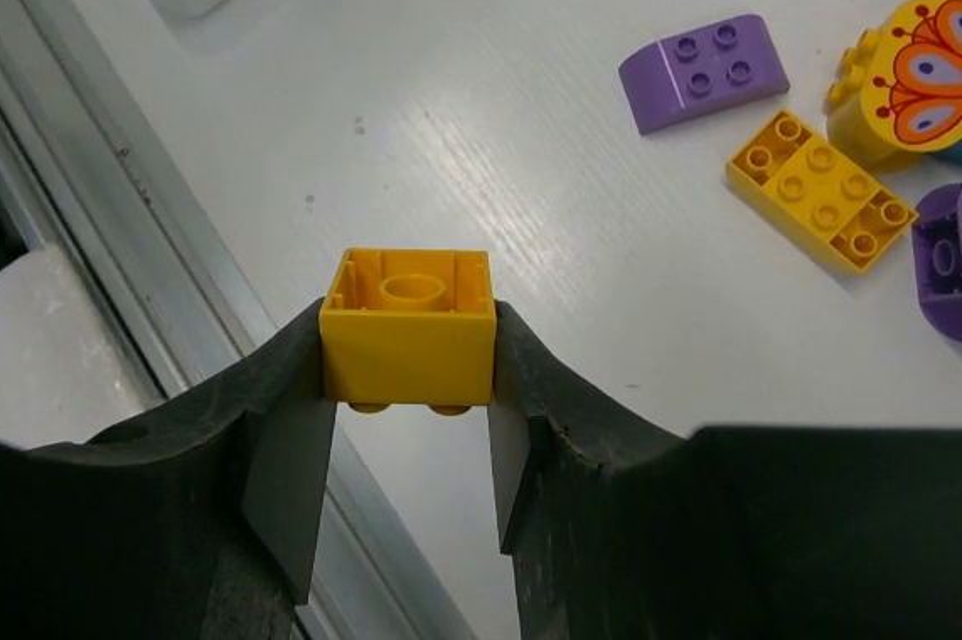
Determine the physical width of the yellow brick. Round it. Reply in plain English. The yellow brick is approximately 3 cm in width.
